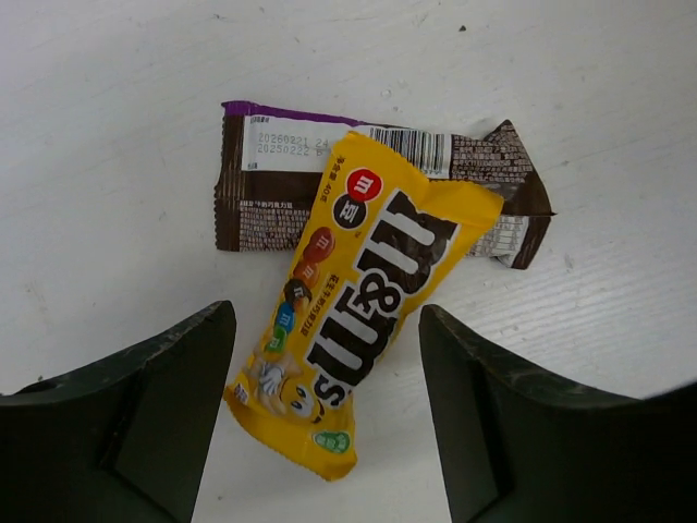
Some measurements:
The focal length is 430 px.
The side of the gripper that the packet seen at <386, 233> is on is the right.
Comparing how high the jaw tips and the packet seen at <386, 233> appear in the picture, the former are lower.
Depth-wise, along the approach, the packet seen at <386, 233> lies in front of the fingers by 0.02 metres.
